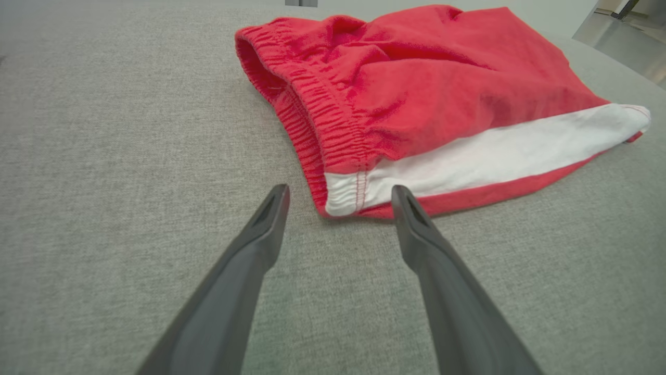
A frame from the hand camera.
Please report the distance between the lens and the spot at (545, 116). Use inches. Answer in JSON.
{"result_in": 7.2}

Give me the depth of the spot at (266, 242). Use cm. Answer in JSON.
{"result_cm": 7.9}

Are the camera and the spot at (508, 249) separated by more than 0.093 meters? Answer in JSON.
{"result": true}

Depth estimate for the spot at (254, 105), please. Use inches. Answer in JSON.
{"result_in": 6.8}

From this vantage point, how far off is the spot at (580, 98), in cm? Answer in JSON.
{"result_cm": 18.6}

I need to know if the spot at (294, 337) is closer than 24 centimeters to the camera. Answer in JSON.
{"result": true}

